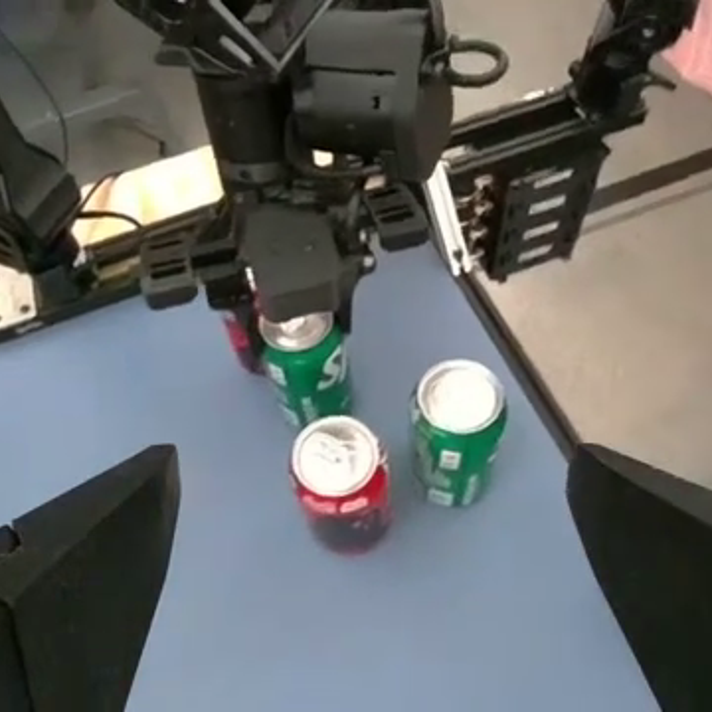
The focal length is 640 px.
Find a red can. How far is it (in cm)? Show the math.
Position in the image: (341, 477)
Edges: (297, 494), (389, 476)
Span in the image = sqrt((389 - 297)^2 + (494 - 476)^2) = 94 px
Actual span ≈ 5.9 cm
Distance from the camera = focal length * actual span / span in the image = 640 * 5.9 / 94 = 40.2 cm
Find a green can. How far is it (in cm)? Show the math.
Position in the image: (459, 394)
Edges: (414, 433), (503, 433)
Span in the image = 503 - 414 = 89 px
Actual span ≈ 5.7 cm
Distance from the camera = focal length * actual span / span in the image = 640 * 5.7 / 89 = 41.0 cm
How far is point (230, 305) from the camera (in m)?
0.423
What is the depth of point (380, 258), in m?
0.640
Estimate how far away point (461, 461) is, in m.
0.425
